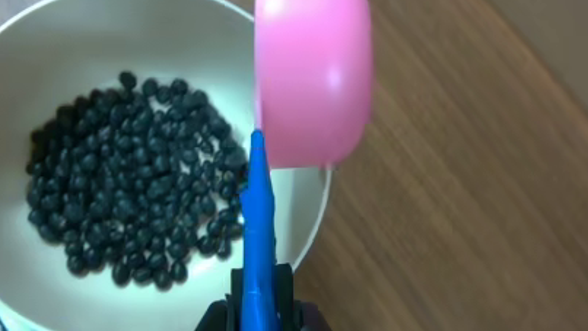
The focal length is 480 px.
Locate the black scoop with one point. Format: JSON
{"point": null}
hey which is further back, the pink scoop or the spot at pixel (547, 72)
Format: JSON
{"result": "spot at pixel (547, 72)"}
